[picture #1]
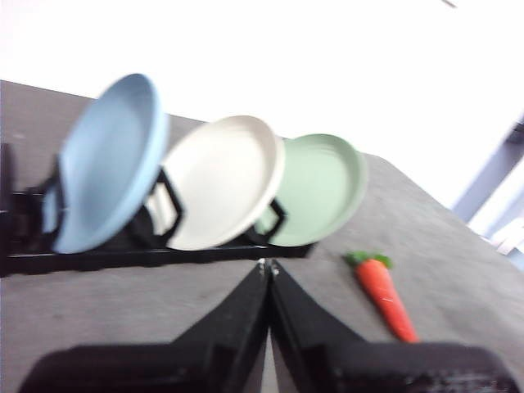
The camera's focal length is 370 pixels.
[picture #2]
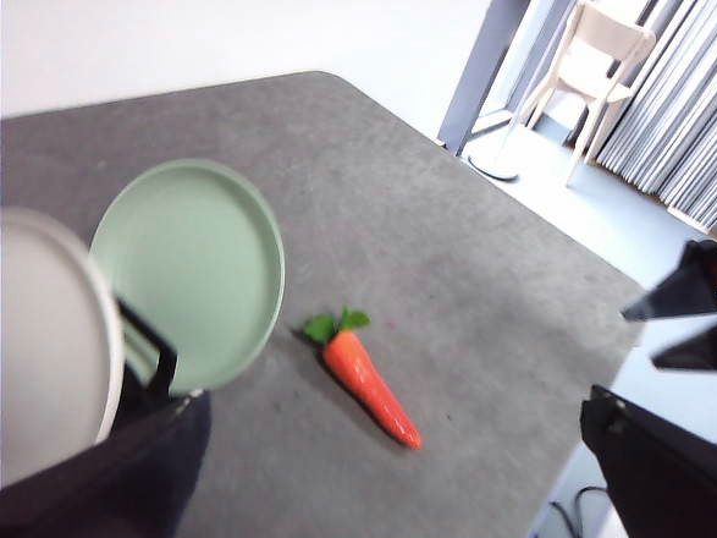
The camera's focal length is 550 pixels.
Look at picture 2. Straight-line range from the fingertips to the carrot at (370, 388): 42.2 cm.
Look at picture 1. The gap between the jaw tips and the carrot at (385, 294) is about 44.6 cm.
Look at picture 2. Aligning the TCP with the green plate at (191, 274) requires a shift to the left.
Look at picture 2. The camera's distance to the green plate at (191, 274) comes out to 51.9 cm.
